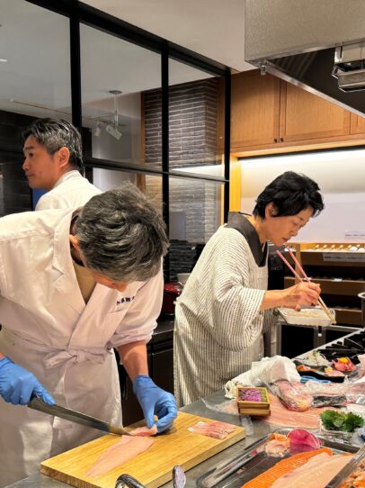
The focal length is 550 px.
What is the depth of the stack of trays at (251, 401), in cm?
161.7
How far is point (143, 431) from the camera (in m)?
1.459
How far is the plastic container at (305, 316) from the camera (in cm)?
257.6
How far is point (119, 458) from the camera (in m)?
1.320
